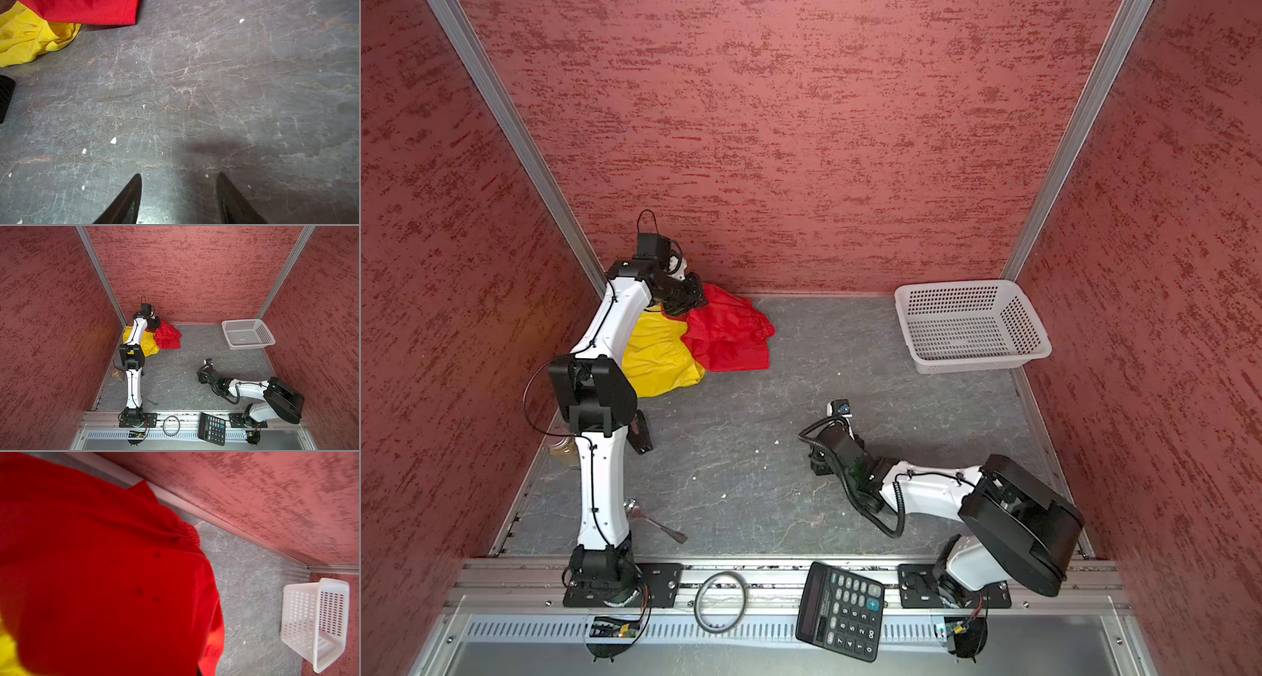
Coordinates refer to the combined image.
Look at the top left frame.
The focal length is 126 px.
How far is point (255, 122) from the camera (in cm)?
13.3
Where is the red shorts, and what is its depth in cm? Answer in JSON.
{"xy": [87, 11], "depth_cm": 24.1}
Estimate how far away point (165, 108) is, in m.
0.167
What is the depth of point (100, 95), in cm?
20.8
